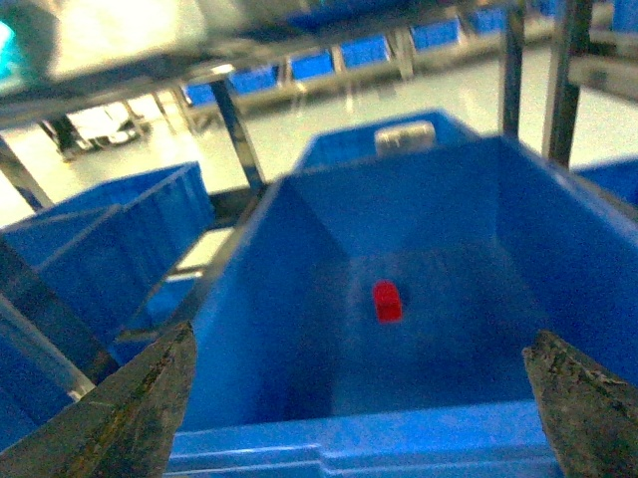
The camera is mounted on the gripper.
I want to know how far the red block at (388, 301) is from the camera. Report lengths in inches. 20.6 inches
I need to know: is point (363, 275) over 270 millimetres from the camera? Yes
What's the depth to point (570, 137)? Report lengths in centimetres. 89.5 centimetres
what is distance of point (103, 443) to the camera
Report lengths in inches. 2.5 inches
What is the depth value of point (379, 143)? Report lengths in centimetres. 89.1 centimetres
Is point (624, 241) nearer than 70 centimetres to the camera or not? Yes
